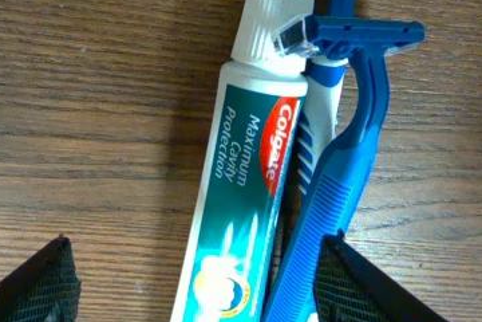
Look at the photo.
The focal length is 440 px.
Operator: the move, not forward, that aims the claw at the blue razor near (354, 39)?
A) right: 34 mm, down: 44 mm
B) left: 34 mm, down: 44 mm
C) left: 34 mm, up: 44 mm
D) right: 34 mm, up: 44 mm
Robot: D
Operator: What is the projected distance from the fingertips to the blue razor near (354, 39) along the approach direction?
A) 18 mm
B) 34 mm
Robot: A
